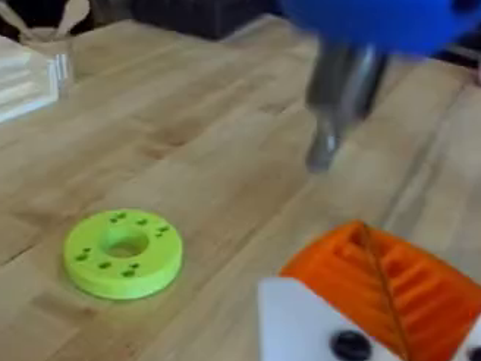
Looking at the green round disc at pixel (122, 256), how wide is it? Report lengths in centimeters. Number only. 8.7
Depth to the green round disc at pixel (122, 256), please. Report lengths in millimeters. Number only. 415
